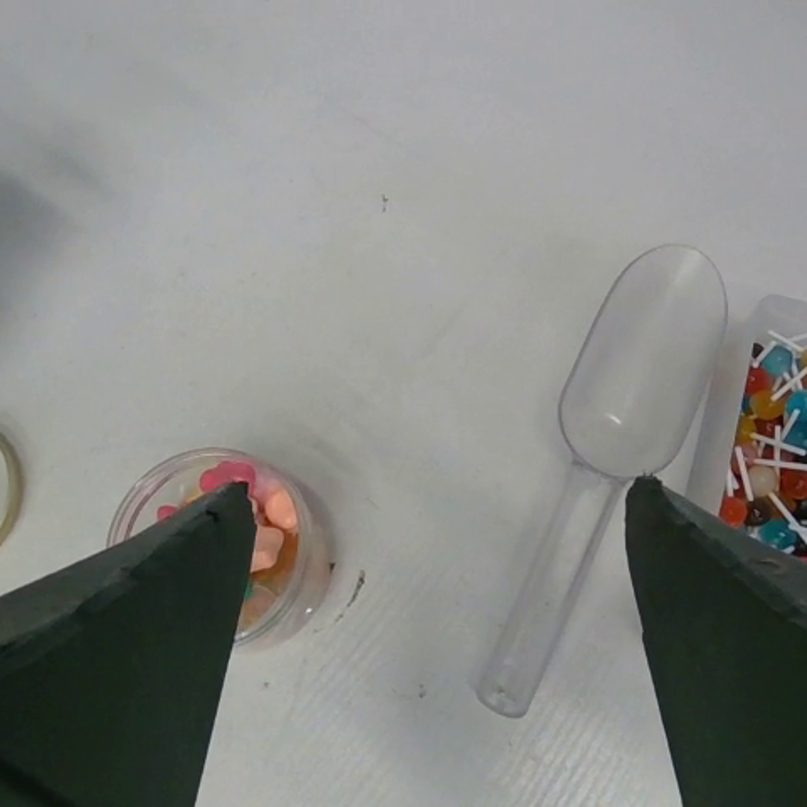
> How far does the TCP still need to travel forward to reach the level of the jar at pixel <300, 547>? Give it in cm.
7.2
> The jar at pixel <300, 547> right of the gripper? Write 1 for yes and 0 for no.
0
